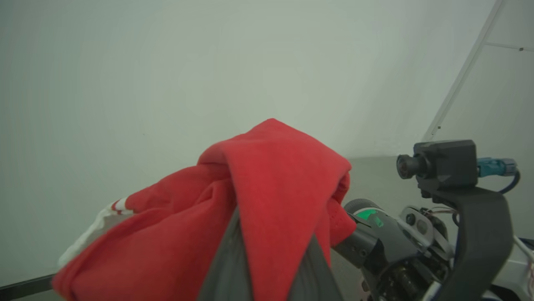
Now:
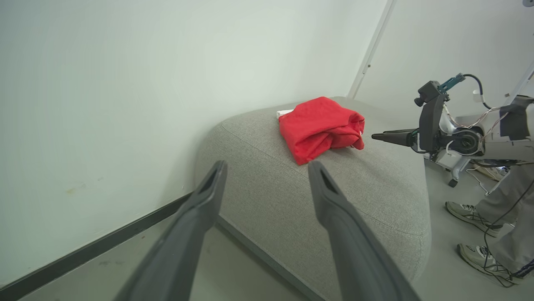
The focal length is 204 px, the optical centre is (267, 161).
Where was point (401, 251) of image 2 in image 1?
out of view
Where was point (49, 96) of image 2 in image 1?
[186, 152]
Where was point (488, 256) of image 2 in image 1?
out of view
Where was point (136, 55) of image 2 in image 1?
[235, 131]
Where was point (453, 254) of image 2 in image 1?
out of view
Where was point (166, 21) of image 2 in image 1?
[256, 112]
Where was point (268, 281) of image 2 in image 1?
out of view
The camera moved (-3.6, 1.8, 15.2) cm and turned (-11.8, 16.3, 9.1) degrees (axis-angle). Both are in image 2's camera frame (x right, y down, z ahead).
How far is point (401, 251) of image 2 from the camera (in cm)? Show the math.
Match in image 1: out of view, so can't triangulate
Depth by eye ≈ 34.4 cm
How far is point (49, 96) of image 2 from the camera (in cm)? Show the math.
Match in image 1: (186, 152)
Lens distortion: too large to triangulate
Depth by eye ≈ 27.6 cm
